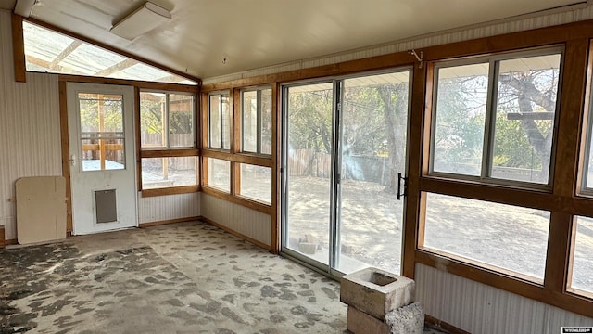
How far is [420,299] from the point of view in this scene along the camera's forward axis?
10.2 feet

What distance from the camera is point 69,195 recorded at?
527 cm

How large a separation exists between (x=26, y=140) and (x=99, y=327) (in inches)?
128

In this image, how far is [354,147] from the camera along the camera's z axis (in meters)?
3.71

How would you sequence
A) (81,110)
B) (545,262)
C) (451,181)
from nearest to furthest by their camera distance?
(545,262), (451,181), (81,110)

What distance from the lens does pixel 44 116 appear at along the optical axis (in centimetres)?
503

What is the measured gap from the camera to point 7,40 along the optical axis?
4.69m

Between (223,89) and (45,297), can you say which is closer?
(45,297)

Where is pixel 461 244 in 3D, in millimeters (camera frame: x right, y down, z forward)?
(1266, 592, 2906)

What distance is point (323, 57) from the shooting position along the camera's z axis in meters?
3.88

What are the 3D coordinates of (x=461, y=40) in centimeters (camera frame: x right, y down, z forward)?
(118, -90, 270)

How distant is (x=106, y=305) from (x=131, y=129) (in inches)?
121

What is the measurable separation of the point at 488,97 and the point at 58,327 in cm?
363

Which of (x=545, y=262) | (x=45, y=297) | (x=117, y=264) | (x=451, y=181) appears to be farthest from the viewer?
(x=117, y=264)

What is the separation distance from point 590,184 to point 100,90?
563cm

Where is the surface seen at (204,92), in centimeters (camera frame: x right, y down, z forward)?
(-150, -121, 617)

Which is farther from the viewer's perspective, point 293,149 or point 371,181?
point 293,149

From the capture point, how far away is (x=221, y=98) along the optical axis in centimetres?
581

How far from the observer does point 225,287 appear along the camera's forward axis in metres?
3.72

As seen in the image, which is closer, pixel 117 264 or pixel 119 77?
pixel 117 264

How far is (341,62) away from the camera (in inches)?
145

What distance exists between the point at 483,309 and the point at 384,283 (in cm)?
71

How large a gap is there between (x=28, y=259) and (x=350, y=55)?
14.0ft
